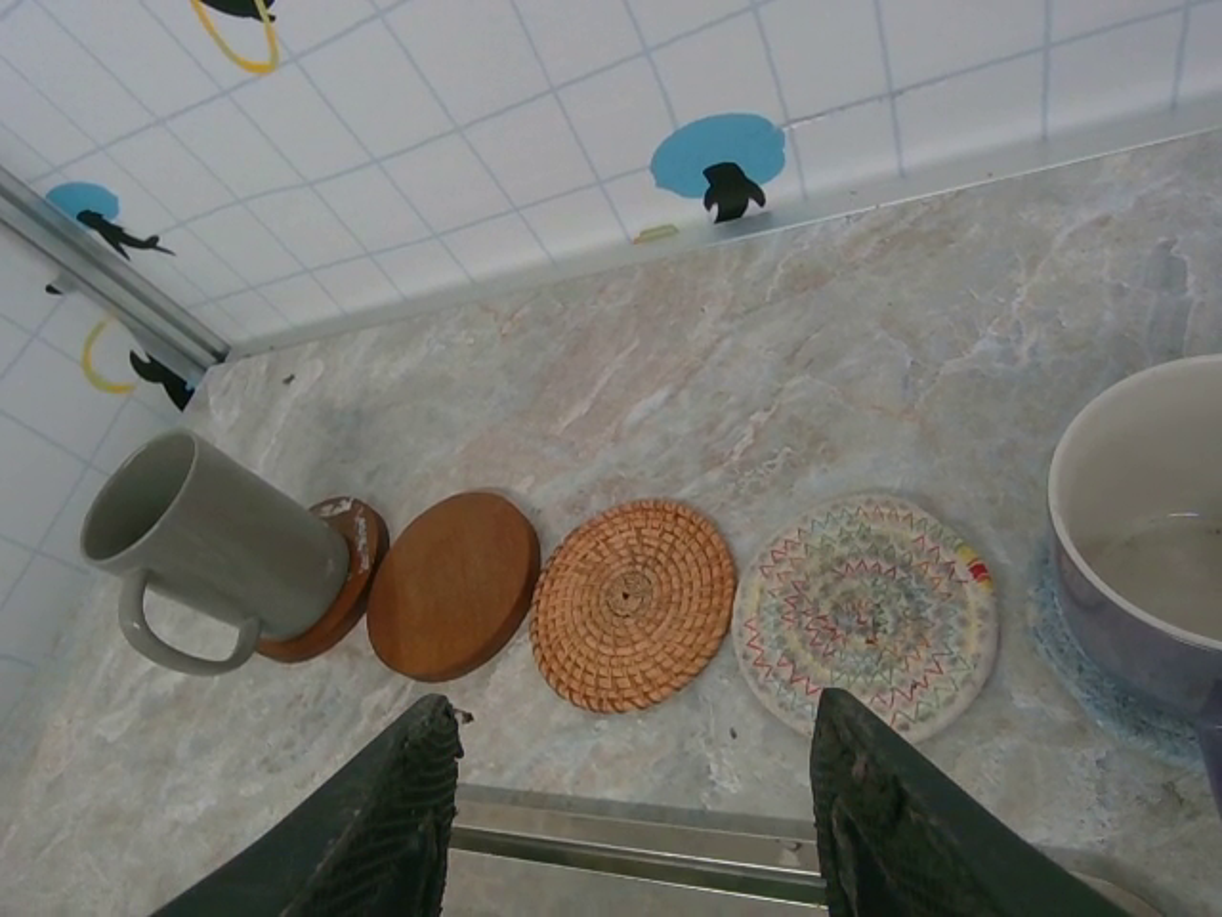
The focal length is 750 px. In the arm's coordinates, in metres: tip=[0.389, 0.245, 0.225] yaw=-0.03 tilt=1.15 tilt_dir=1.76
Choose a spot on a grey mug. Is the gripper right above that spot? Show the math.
Grey mug: at (184, 524)
Spot straight below the gripper: (917, 910)
Offset right in the picture ≈ -0.288 m
Offset up in the picture ≈ 0.164 m
Picture right, in the arm's axes = (cos(yaw), sin(yaw)) = (cos(-0.03), sin(-0.03)) = (1.000, -0.030)
Picture up, in the arm's axes = (-sin(yaw), cos(yaw)) = (0.030, 1.000)
Move = offset right × picture right + offset up × picture up = -0.288 × (1.000, -0.030) + 0.164 × (0.030, 1.000) = (-0.283, 0.173) m
Target = tip + move = (0.389, 0.245) + (-0.283, 0.173) = (0.106, 0.418) m
Distance to move = √((-0.283)² + 0.173²) = 0.332 m
Lined up (within 0.02 m)? 0.332 ≥ 0.02, so no
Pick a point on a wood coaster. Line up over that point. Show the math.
Wood coaster: at (461, 572)
Spot straight below the gripper: (917, 910)
Offset right in the picture ≈ -0.200 m
Offset up in the picture ≈ 0.168 m
Picture right, in the arm's axes = (cos(yaw), sin(yaw)) = (cos(-0.03), sin(-0.03)) = (1.000, -0.030)
Picture up, in the arm's axes = (-sin(yaw), cos(yaw)) = (0.030, 1.000)
Move = offset right × picture right + offset up × picture up = -0.200 × (1.000, -0.030) + 0.168 × (0.030, 1.000) = (-0.195, 0.174) m
Target = tip + move = (0.389, 0.245) + (-0.195, 0.174) = (0.194, 0.419) m
Distance to move = √((-0.195)² + 0.174²) = 0.261 m
Lined up to begin with (within 0.02 m)? 0.261 ≥ 0.02, so no
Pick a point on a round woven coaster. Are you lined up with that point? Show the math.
Round woven coaster: at (634, 597)
Spot straight below the gripper: (917, 910)
Offset right in the picture ≈ -0.099 m
Offset up in the picture ≈ 0.134 m
Picture right, in the arm's axes = (cos(yaw), sin(yaw)) = (cos(-0.03), sin(-0.03)) = (1.000, -0.030)
Picture up, in the arm's axes = (-sin(yaw), cos(yaw)) = (0.030, 1.000)
Move = offset right × picture right + offset up × picture up = -0.099 × (1.000, -0.030) + 0.134 × (0.030, 1.000) = (-0.095, 0.137) m
Target = tip + move = (0.389, 0.245) + (-0.095, 0.137) = (0.294, 0.382) m
Distance to move = √((-0.095)² + 0.137²) = 0.167 m
Lined up (within 0.02 m)? 0.167 ≥ 0.02, so no
